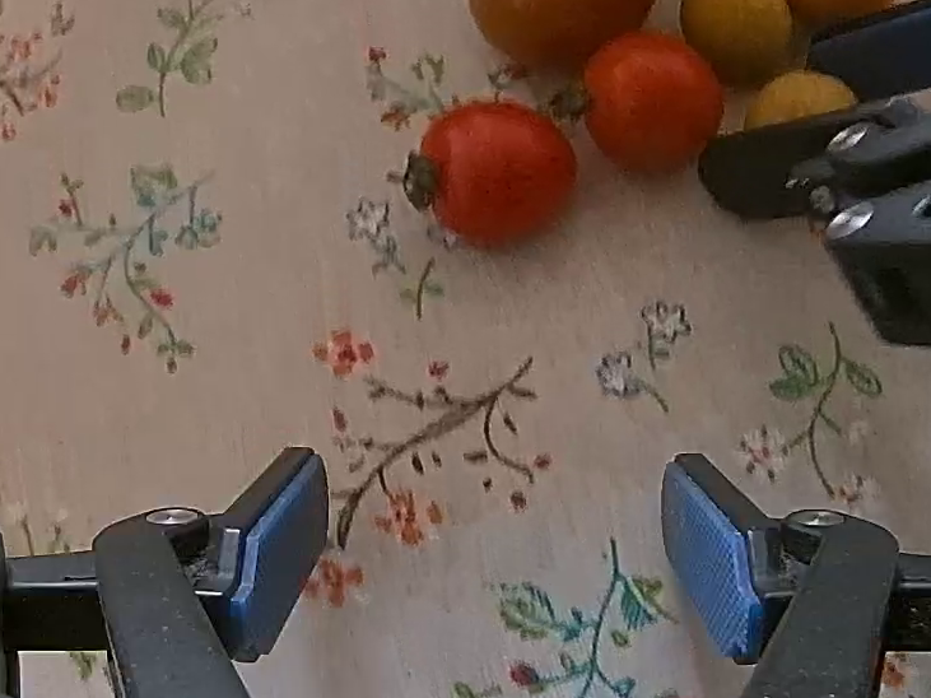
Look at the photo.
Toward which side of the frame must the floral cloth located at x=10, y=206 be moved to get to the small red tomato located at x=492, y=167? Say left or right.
Right.
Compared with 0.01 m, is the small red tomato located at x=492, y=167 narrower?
No.
